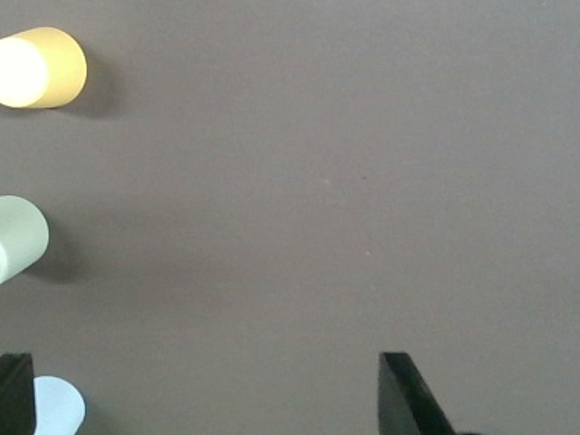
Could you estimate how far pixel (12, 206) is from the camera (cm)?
54.8 cm
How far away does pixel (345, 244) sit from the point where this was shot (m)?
0.607 m
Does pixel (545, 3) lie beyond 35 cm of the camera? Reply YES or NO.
YES
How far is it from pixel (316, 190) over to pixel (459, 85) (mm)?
169 mm
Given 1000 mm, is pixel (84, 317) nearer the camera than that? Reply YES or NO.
YES
